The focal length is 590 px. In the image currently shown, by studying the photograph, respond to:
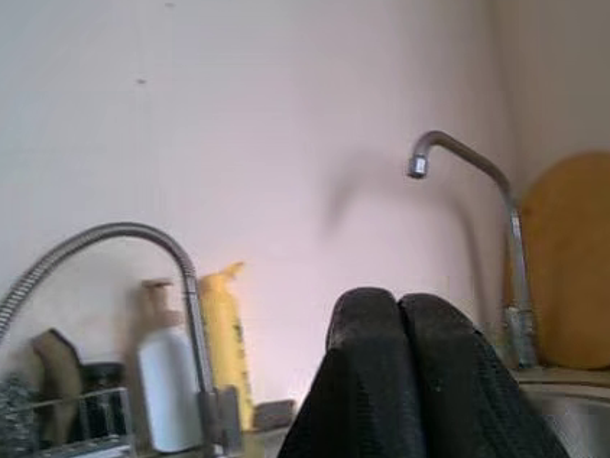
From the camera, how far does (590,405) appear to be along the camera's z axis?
0.591 meters

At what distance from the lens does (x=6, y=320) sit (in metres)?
0.470

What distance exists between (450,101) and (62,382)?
63.2 centimetres

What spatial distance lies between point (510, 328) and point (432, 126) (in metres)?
0.314

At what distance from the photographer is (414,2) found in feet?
2.861

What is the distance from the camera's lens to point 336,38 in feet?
2.741

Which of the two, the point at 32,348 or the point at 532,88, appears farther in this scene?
the point at 532,88

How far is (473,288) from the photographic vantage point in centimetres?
83.9

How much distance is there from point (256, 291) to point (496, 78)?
0.500m

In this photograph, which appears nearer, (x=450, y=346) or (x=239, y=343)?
(x=450, y=346)

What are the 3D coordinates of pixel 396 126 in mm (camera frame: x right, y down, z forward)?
(133, -147, 839)

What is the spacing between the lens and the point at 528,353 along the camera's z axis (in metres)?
0.739

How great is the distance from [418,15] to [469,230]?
0.330 metres

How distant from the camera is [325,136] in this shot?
80.9 cm

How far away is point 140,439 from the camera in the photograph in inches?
25.40

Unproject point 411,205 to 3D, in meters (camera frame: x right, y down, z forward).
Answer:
(0.152, -0.032, 0.828)

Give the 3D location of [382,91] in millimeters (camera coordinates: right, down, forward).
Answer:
(112, -197, 841)

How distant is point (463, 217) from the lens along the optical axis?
849 millimetres

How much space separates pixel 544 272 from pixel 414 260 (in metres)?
0.182

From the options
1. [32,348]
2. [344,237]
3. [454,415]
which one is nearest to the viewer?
[454,415]

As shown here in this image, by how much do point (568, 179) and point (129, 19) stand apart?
0.610 metres

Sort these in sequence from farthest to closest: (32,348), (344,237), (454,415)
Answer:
(344,237)
(32,348)
(454,415)

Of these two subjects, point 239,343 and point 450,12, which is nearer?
point 239,343
